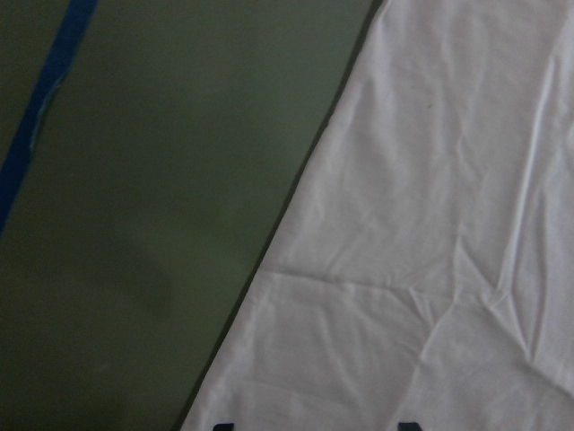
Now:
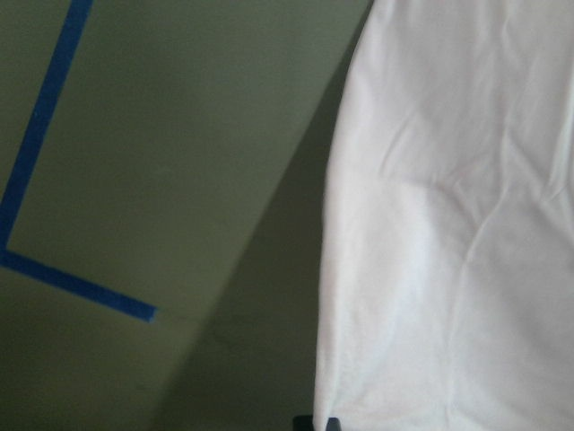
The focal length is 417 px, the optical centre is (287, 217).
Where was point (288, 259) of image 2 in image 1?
out of view
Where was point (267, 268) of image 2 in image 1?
out of view
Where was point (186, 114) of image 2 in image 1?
[129, 307]
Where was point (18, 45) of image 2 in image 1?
out of view
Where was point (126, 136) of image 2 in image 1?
[57, 334]
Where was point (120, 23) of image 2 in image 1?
[51, 213]
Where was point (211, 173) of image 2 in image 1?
[156, 368]
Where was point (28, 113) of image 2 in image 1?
out of view
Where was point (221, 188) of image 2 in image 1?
[167, 382]
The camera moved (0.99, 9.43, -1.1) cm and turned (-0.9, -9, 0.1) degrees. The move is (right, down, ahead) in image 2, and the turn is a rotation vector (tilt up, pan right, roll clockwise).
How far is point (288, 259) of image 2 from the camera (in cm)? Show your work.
Match in image 1: out of view, so can't triangulate
Depth by eye ≈ 23.1 cm
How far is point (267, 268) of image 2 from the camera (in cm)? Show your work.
Match in image 1: out of view, so can't triangulate
Depth by eye ≈ 23.2 cm
